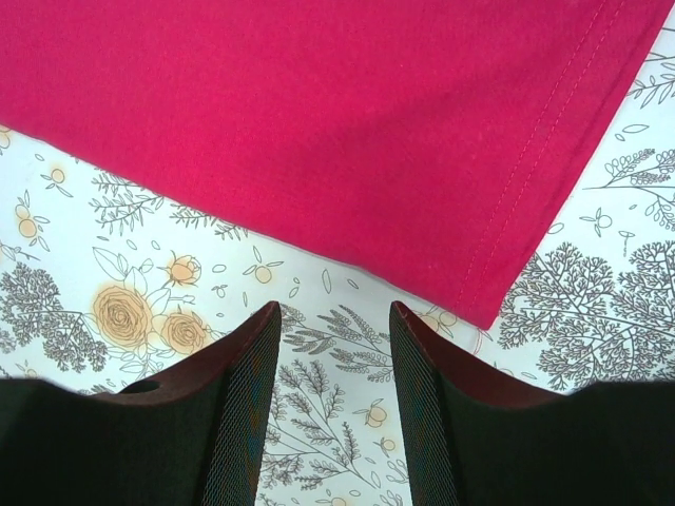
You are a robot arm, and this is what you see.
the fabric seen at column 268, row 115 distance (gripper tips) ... 10.5 cm
